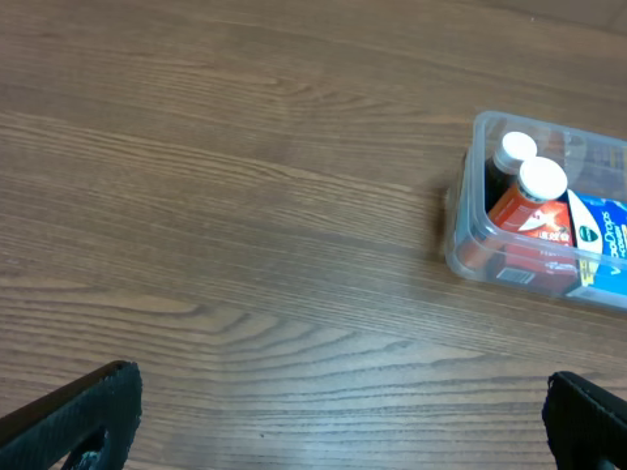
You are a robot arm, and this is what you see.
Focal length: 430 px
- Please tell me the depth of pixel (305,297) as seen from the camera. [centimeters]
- Pixel (305,297) sits about 37.8 centimeters away.
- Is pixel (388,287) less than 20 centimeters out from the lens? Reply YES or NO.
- NO
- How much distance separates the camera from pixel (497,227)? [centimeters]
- It's roughly 31.6 centimeters from the lens.
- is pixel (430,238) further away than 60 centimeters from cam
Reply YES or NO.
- NO
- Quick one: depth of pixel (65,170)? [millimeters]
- It's roughly 418 millimeters from the lens.
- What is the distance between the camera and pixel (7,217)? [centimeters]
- It's roughly 39.0 centimeters from the lens.
